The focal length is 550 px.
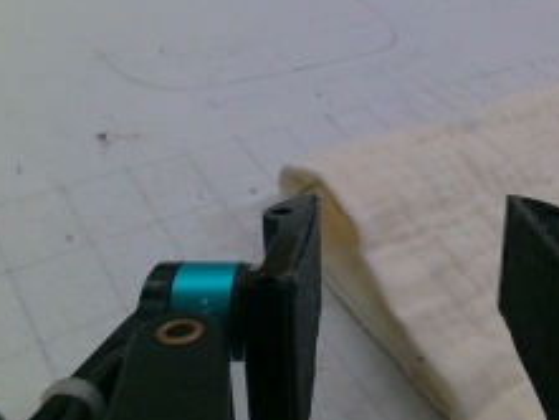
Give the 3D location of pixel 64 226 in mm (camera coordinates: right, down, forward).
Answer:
(-59, 5, 163)

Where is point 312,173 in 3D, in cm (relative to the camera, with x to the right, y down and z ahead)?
(1.1, -1.2, 17.6)

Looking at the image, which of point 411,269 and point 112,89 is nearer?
point 411,269

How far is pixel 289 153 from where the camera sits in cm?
19.9

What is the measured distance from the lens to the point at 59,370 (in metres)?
0.133

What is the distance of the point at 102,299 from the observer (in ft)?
0.482

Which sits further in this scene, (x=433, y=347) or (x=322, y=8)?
(x=322, y=8)

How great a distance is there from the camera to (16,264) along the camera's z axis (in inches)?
5.98

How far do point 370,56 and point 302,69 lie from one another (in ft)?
0.129

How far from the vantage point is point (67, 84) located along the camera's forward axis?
20.8 centimetres

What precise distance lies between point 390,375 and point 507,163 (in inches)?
4.55

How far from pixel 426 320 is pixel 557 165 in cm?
11.1

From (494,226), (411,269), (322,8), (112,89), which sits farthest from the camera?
(322,8)

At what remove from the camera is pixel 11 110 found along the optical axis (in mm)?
194

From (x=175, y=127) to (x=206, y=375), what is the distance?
0.487ft

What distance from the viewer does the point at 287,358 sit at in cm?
7.3

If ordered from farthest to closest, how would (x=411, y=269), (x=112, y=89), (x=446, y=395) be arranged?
(x=112, y=89) > (x=411, y=269) > (x=446, y=395)

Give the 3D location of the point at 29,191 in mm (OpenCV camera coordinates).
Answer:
(-71, -5, 170)

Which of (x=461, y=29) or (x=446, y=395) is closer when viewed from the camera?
(x=446, y=395)

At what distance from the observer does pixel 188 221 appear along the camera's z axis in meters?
0.170

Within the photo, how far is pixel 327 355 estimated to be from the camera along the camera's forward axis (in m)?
0.143

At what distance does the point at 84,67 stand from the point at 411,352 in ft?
0.520

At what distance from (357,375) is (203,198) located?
74 millimetres
